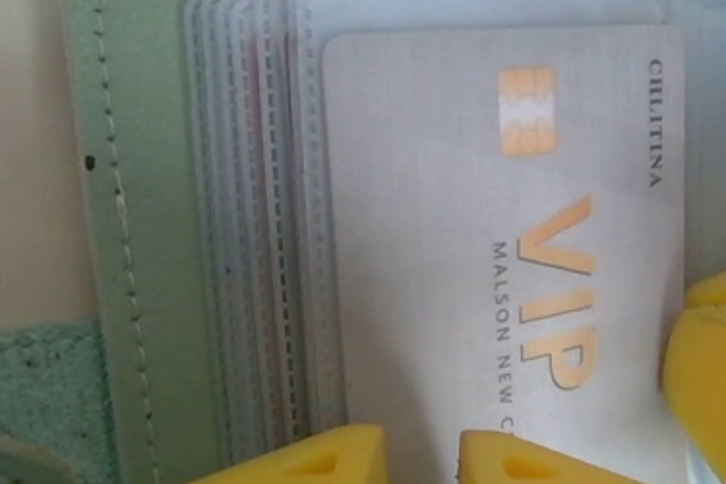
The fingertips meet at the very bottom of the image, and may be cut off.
How much approach distance remains between the fingertips and the card holder at (136, 200)? 0.008 m
Does the card holder at (136, 200) sit on the left-hand side of the gripper in this picture? Write 1 for yes and 0 for no. 1
